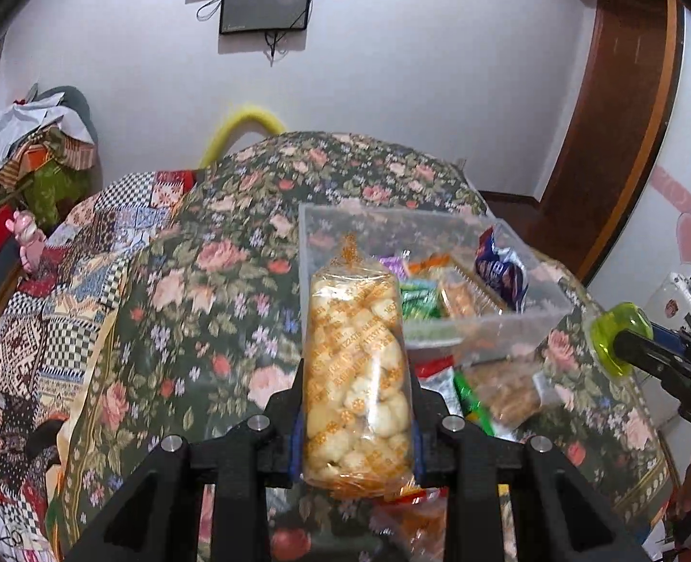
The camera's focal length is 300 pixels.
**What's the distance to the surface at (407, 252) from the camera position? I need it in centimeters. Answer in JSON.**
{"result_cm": 34}

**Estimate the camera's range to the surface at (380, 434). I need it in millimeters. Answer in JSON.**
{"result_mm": 73}

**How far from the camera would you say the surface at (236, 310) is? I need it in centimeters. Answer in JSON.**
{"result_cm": 27}

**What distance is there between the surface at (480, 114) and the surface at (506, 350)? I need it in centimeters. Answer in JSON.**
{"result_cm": 178}

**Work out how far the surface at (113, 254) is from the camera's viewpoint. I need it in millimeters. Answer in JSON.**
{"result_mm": 562}

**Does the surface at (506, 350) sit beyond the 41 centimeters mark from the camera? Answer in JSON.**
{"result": false}

